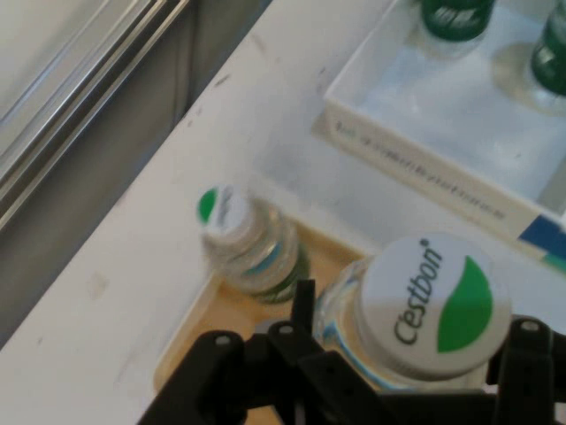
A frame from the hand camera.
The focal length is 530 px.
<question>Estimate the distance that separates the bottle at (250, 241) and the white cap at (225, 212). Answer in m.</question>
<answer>They're about 0.029 m apart.</answer>
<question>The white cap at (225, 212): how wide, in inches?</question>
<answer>Approximately 1.1 in.</answer>
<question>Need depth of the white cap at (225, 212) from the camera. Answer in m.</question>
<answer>I'd say 0.284 m.</answer>
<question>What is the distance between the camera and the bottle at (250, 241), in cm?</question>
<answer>30.4 cm or so.</answer>
